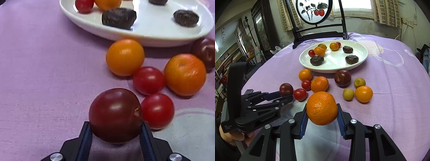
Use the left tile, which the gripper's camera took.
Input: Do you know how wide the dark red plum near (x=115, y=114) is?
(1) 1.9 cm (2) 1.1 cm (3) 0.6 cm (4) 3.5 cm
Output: 4
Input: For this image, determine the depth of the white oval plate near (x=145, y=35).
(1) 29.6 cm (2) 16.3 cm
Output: 2
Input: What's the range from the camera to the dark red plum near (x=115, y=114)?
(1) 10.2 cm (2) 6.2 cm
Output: 1
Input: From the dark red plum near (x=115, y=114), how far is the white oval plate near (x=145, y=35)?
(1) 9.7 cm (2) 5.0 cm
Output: 1
